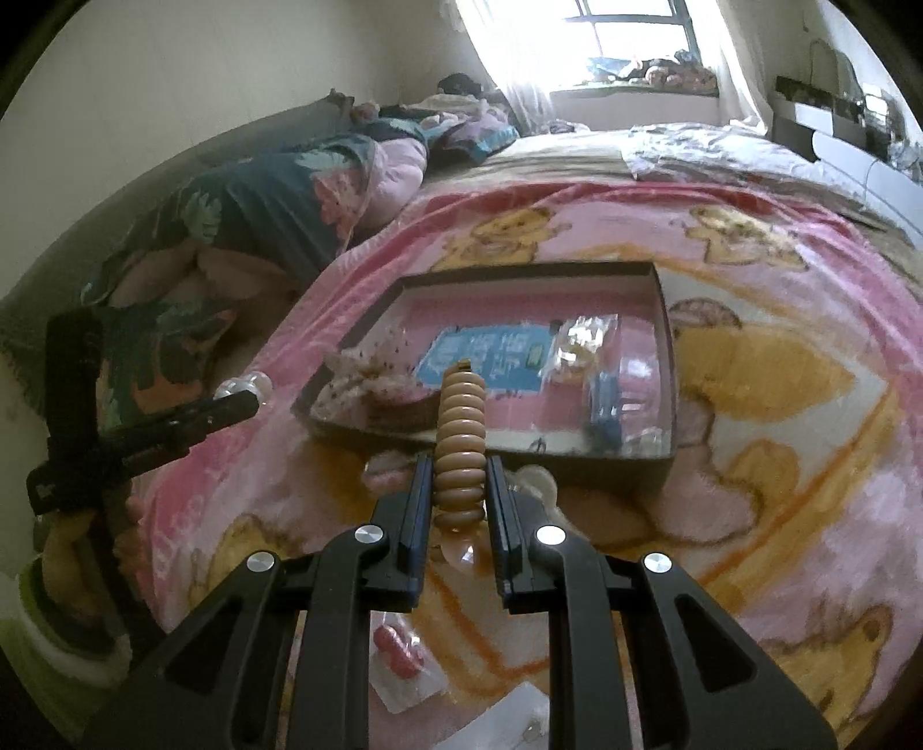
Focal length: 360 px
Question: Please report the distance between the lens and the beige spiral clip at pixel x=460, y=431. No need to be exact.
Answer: 12 centimeters

